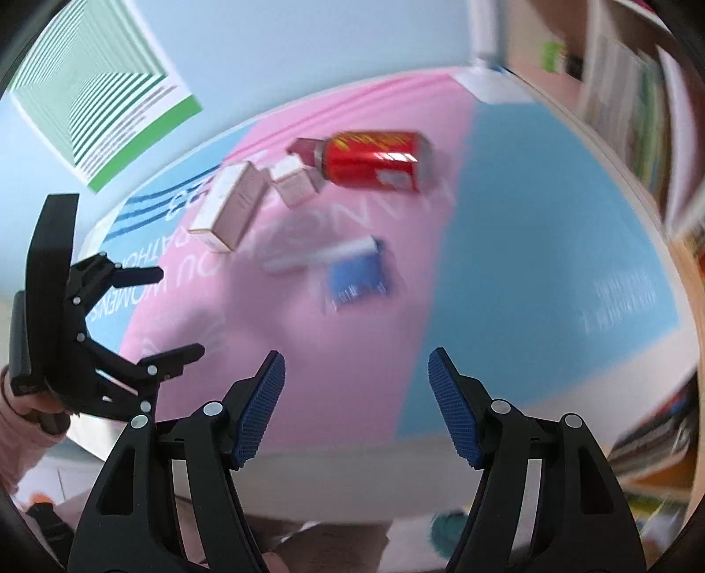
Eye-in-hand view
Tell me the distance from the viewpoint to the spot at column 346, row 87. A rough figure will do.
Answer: 0.44m.
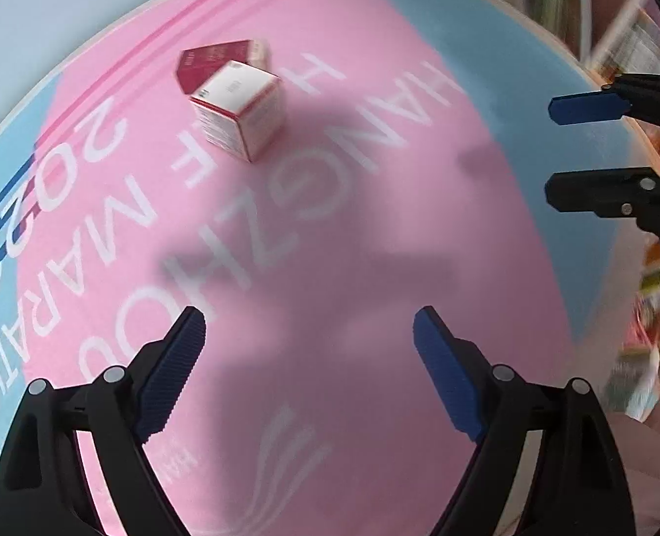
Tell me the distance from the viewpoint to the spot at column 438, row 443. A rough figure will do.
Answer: 0.15m.
